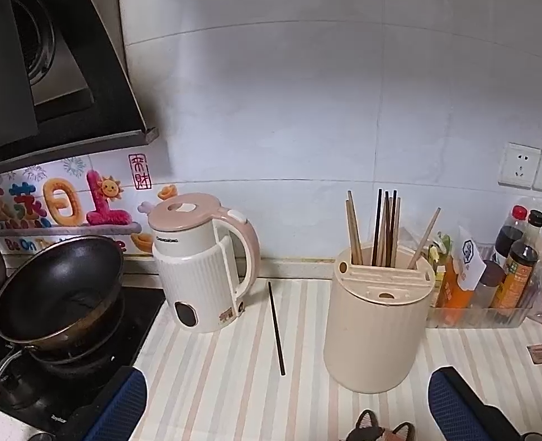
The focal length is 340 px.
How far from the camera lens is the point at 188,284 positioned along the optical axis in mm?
606

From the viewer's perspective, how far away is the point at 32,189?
77.2 cm

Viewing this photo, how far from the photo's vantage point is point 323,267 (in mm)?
769

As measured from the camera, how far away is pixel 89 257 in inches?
26.81

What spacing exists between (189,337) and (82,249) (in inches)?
12.33

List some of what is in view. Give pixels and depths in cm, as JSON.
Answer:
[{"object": "cream ribbed utensil holder", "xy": [375, 331], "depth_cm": 43.4}, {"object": "black wok", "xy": [59, 291], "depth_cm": 65.2}, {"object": "kettle", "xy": [201, 261], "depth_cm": 58.9}]

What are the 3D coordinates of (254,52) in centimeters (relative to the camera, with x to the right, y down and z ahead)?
(-3.1, -29.9, 55.8)

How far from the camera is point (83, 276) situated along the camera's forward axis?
0.67 meters

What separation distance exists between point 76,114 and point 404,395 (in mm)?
766

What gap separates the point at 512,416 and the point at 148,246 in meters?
0.87

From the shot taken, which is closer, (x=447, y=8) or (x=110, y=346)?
(x=447, y=8)

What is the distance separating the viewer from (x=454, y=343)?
0.58 m

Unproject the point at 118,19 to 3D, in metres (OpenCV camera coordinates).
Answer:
(-0.292, -0.395, 0.533)

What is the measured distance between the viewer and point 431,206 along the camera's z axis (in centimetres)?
65.9

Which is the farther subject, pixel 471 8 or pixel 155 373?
pixel 155 373

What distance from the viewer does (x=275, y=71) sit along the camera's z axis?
571 millimetres

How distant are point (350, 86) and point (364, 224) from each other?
0.29 meters
